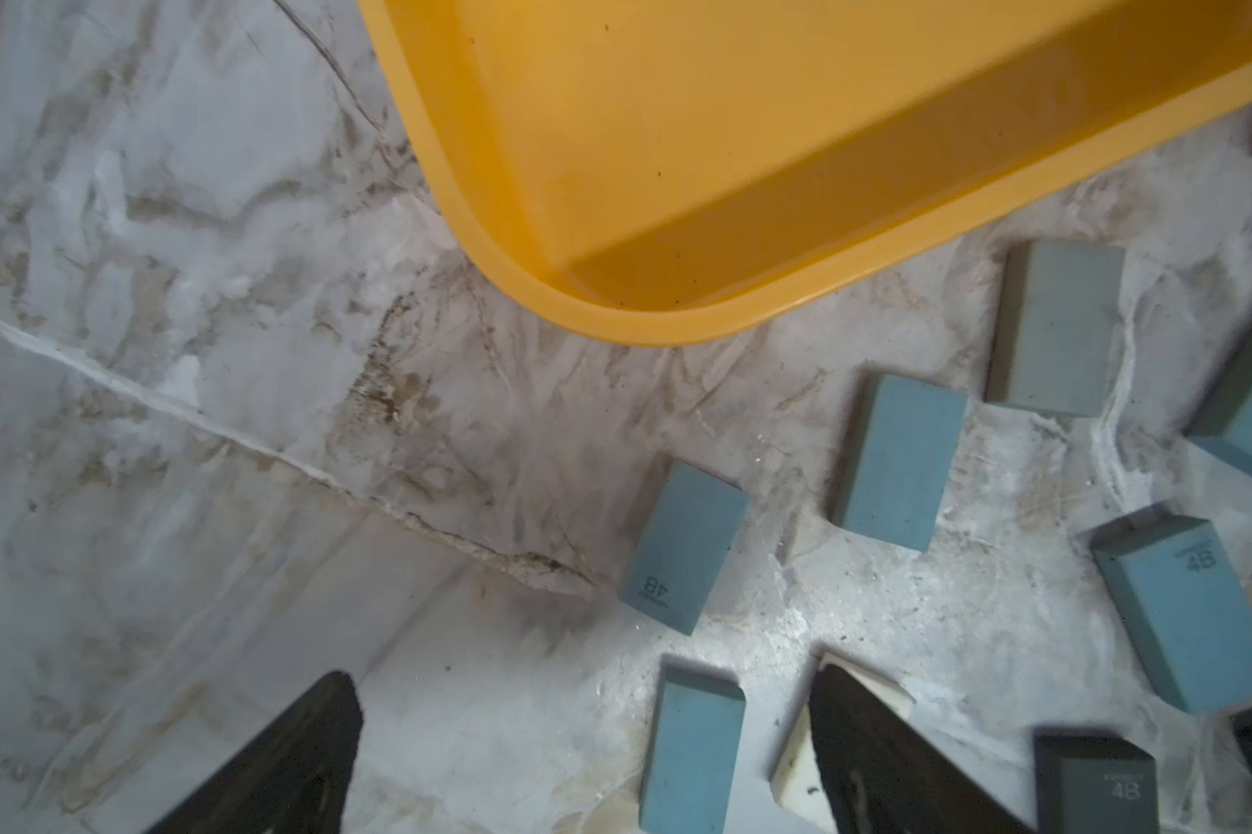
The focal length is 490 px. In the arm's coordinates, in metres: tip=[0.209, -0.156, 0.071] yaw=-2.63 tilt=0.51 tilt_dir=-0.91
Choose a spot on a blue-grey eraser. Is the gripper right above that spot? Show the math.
Blue-grey eraser: at (913, 415)
Where the gripper would land: (601, 592)
Error right in the picture ≈ 0.090 m
Error up in the picture ≈ 0.052 m
Picture right, in the arm's axes = (cos(yaw), sin(yaw)) = (cos(-2.63), sin(-2.63)) = (-0.872, -0.490)
Picture up, in the arm's axes = (-sin(yaw), cos(yaw)) = (0.490, -0.872)
Move = error right × picture right + error up × picture up = 0.090 × (-0.872, -0.490) + 0.052 × (0.490, -0.872) = (-0.053, -0.089) m
Goal = tip + move = (0.209, -0.156) + (-0.053, -0.089) = (0.156, -0.245) m
Length of the move = √((-0.053)² + (-0.089)²) = 0.104 m
Lined up (within 0.02 m)? 0.104 ≥ 0.02, so no
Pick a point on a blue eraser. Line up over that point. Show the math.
Blue eraser: at (701, 506)
Where the gripper would land: (601, 592)
Error right in the picture ≈ 0.030 m
Error up in the picture ≈ 0.028 m
Picture right, in the arm's axes = (cos(yaw), sin(yaw)) = (cos(-2.63), sin(-2.63)) = (-0.872, -0.490)
Picture up, in the arm's axes = (-sin(yaw), cos(yaw)) = (0.490, -0.872)
Move = error right × picture right + error up × picture up = 0.030 × (-0.872, -0.490) + 0.028 × (0.490, -0.872) = (-0.012, -0.039) m
Goal = tip + move = (0.209, -0.156) + (-0.012, -0.039) = (0.197, -0.195) m
Length of the move = √((-0.012)² + (-0.039)²) = 0.041 m
Already lined up (within 0.02 m)? 0.041 ≥ 0.02, so no
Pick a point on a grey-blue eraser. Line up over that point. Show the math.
Grey-blue eraser: at (1058, 306)
Where the gripper would land: (601, 592)
Error right in the picture ≈ 0.127 m
Error up in the picture ≈ 0.080 m
Picture right, in the arm's axes = (cos(yaw), sin(yaw)) = (cos(-2.63), sin(-2.63)) = (-0.872, -0.490)
Picture up, in the arm's axes = (-sin(yaw), cos(yaw)) = (0.490, -0.872)
Move = error right × picture right + error up × picture up = 0.127 × (-0.872, -0.490) + 0.080 × (0.490, -0.872) = (-0.072, -0.132) m
Goal = tip + move = (0.209, -0.156) + (-0.072, -0.132) = (0.137, -0.288) m
Length of the move = √((-0.072)² + (-0.132)²) = 0.150 m
Already lined up (within 0.02 m)? 0.150 ≥ 0.02, so no
